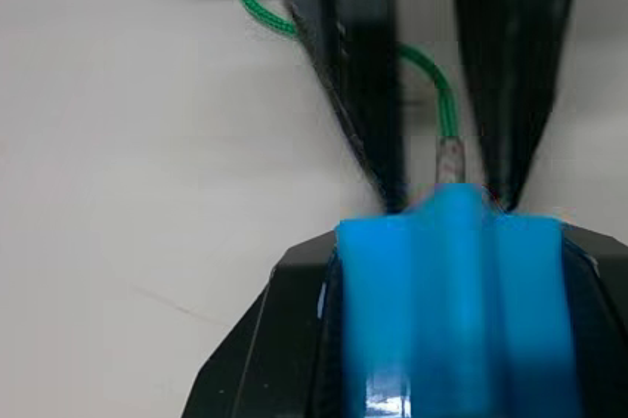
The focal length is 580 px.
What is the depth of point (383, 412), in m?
0.07
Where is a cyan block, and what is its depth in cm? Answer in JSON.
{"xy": [452, 318], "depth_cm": 7.0}
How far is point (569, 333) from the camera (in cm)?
7.4
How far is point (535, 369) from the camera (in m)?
0.07
